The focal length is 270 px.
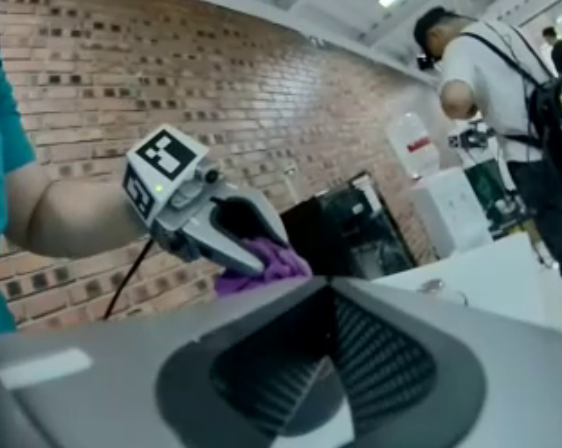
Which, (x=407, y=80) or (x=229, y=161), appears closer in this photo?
(x=229, y=161)

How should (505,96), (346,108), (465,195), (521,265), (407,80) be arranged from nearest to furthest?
(521,265), (505,96), (465,195), (346,108), (407,80)

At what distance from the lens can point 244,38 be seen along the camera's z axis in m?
1.50

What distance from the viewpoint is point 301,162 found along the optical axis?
149.9 centimetres

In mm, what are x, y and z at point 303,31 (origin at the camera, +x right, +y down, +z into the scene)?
(157, -1694, 2018)

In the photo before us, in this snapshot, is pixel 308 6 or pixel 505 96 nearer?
pixel 505 96

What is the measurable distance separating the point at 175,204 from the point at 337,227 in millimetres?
634

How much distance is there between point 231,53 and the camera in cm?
138.6

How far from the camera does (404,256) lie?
3.415 feet

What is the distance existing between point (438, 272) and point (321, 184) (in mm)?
1033

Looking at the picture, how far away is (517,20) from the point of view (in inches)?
114.77

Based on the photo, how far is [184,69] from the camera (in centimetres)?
116.5

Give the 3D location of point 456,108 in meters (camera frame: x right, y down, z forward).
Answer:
(0.459, -0.284, 0.574)

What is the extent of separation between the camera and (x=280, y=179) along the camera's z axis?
1.36 m

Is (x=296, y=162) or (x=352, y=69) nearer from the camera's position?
(x=296, y=162)

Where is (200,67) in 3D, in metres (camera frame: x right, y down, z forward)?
(-0.436, -0.769, 1.227)

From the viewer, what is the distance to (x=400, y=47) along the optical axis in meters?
3.75

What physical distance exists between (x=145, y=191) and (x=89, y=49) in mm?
1111

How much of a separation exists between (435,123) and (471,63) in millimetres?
4024

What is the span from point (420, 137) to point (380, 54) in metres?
2.58

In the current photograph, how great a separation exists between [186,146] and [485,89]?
2.655 feet

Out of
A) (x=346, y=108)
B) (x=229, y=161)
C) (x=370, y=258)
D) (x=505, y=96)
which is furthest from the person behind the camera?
(x=346, y=108)

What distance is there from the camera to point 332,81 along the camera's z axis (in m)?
2.04
